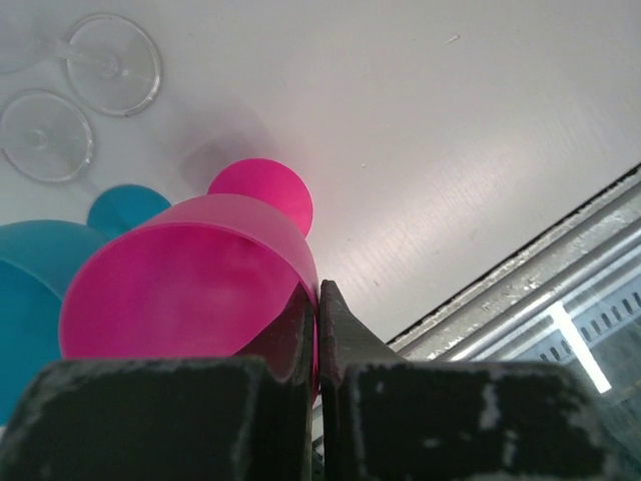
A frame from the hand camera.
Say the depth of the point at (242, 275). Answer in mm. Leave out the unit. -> 176
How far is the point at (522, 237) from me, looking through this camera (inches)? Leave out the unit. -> 13.3
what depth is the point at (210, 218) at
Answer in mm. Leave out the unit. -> 120
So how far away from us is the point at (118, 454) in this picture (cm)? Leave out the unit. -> 3.0
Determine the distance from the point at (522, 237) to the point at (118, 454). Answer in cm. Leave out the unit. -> 36.3
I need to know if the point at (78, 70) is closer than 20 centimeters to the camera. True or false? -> false
